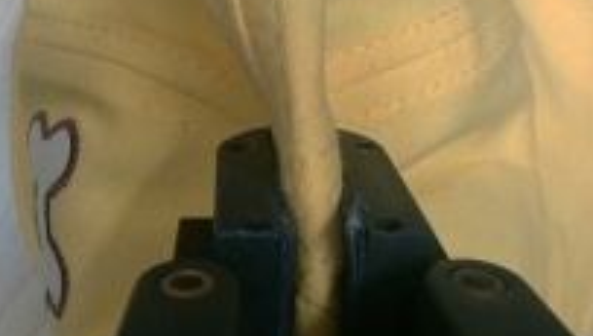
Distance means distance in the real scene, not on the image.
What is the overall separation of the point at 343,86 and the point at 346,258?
0.229ft

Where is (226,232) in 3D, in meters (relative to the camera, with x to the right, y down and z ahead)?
(-0.009, 0.008, 0.080)

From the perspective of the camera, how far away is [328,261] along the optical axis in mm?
87

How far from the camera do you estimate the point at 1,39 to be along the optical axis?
22.0 cm

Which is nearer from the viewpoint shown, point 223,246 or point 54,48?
point 223,246

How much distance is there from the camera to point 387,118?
14.9 cm

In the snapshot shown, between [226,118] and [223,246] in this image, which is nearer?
[223,246]

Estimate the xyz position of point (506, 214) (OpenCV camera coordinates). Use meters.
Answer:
(0.053, 0.012, 0.167)

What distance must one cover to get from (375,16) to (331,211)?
7.7 cm

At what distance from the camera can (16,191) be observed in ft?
0.713

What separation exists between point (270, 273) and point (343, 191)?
0.017 meters

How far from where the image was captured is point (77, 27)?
14.8 cm

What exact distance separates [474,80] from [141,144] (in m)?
0.083

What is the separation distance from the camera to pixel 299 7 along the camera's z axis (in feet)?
0.289

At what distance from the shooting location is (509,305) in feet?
0.236

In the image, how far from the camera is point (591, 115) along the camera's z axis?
0.216 metres

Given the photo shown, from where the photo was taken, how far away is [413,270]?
82 mm

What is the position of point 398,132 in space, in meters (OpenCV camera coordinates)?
(0.023, -0.008, 0.149)

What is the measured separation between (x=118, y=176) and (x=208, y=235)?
0.191ft
